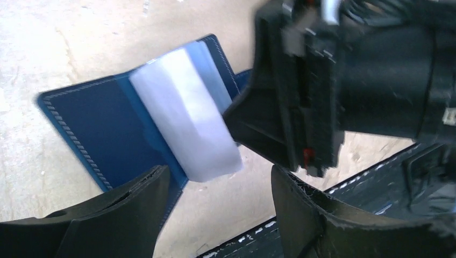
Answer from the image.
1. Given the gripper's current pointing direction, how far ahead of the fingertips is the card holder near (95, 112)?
About 0.018 metres.
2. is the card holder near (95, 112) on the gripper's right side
No.
